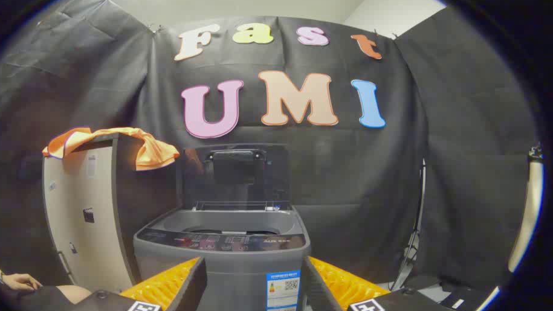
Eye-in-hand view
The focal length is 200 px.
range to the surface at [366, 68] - 87.5 cm
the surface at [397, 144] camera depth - 83.0 cm
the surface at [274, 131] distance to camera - 82.2 cm
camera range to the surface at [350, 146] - 82.5 cm
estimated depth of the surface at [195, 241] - 31.7 cm
